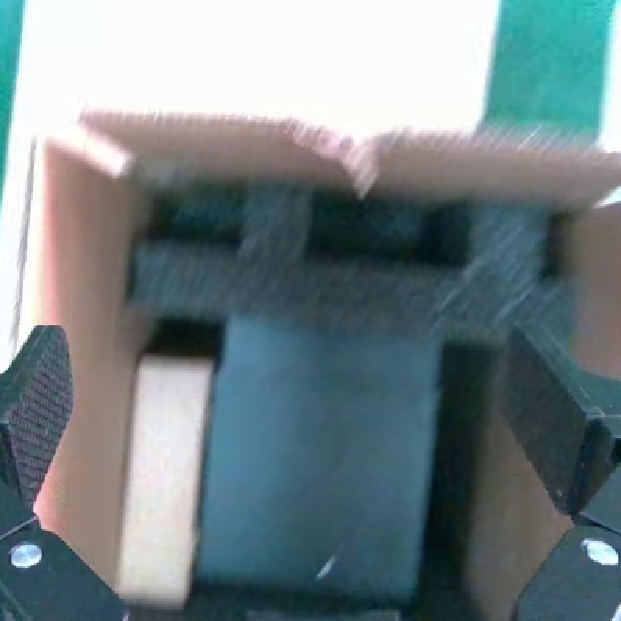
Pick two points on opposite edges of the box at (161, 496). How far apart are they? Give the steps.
Actual size ≈ 17.4 cm
Edges: (150, 605), (177, 357)
Size in the image = √((177 − 150)² + (605 − 357)²) = 249 px
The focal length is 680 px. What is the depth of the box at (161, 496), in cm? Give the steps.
Distance from the camera = focal length × actual size / size in the image = 680 × 17.4 / 249 = 47.5 cm
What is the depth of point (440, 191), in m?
0.38
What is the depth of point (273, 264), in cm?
40.4
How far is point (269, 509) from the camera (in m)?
0.47
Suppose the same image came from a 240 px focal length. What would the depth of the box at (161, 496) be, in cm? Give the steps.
Distance from the camera = focal length × actual size / size in the image = 240 × 17.4 / 249 = 16.8 cm
